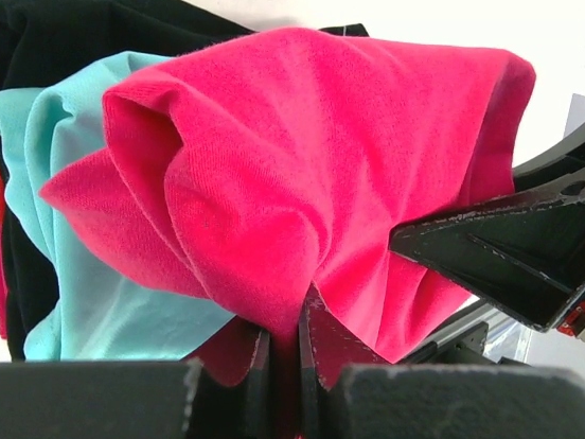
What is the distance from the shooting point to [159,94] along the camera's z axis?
0.102 metres

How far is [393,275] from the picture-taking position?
0.669 ft

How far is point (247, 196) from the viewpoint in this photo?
10.8 centimetres

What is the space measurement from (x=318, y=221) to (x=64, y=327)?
0.142 metres

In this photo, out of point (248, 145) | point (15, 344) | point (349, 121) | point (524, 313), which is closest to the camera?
point (248, 145)

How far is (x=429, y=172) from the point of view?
0.180m

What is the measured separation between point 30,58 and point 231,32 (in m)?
0.128

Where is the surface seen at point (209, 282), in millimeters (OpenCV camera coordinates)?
(-21, 16, 104)

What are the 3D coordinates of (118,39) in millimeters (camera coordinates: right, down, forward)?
(-87, -89, 209)

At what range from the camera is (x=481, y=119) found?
0.182 metres

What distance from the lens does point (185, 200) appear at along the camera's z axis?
4.10 inches

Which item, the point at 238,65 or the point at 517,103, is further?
the point at 517,103

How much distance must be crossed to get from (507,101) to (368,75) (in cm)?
8.9

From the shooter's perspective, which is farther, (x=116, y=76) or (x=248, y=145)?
(x=116, y=76)

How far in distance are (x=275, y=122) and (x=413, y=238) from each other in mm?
99

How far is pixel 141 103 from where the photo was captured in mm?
103

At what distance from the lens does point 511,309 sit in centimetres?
18.4

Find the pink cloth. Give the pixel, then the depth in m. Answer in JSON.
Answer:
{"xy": [311, 179], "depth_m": 0.129}
